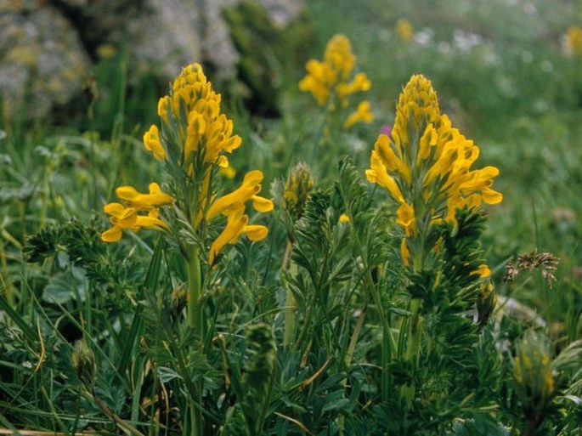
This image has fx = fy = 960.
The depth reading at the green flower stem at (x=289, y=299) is 0.32 metres.
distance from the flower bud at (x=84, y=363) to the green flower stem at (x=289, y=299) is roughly 0.07 metres
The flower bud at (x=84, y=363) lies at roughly 0.29 metres from the camera.
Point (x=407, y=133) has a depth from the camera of 0.29 metres.
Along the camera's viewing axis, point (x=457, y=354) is 0.27 metres out.
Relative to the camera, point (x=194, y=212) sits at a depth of 0.29 metres.
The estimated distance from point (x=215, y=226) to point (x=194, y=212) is 0.01 metres.
